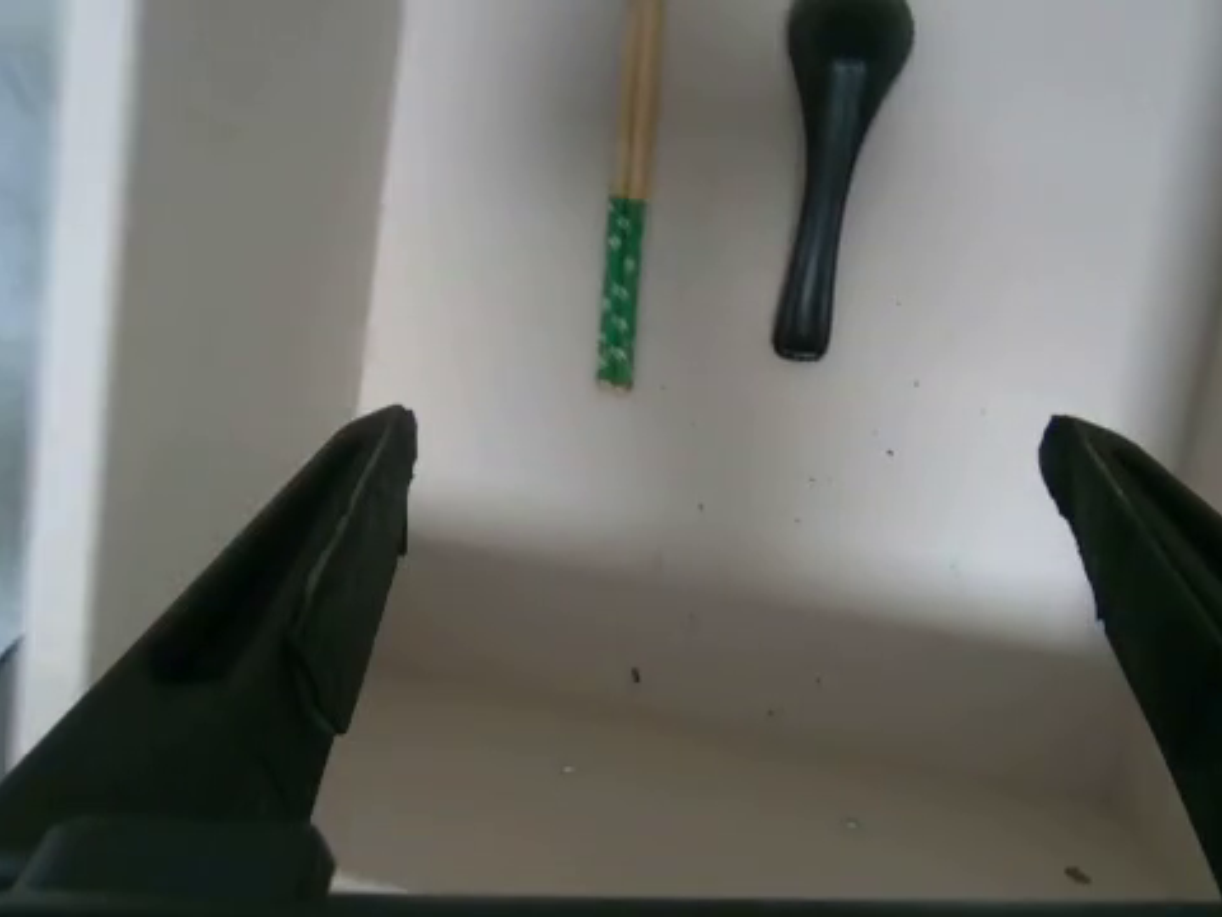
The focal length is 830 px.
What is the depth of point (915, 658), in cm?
33.7
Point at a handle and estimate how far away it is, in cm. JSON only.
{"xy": [805, 319], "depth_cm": 31.3}
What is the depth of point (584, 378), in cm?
33.7
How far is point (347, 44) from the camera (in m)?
0.288
